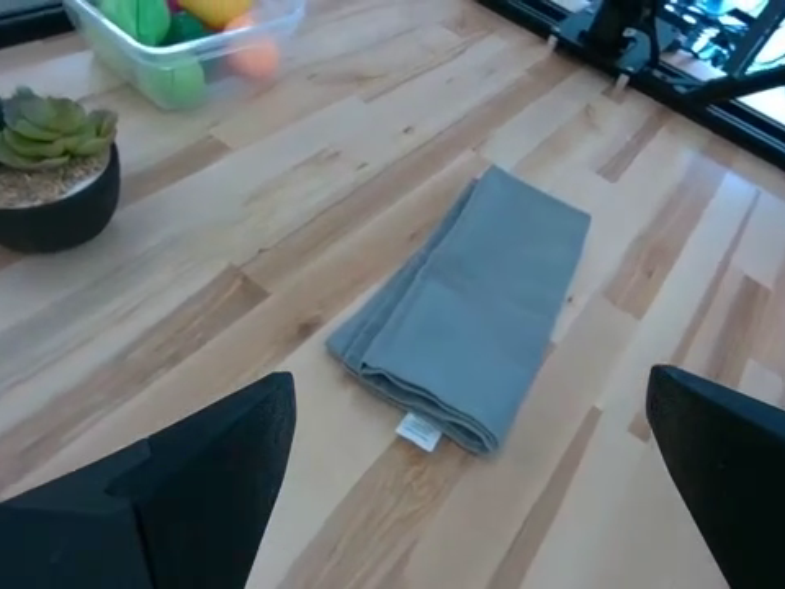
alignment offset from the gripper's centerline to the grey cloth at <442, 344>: 3 mm to the right, 93 mm down
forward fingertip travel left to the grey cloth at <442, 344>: 225 mm
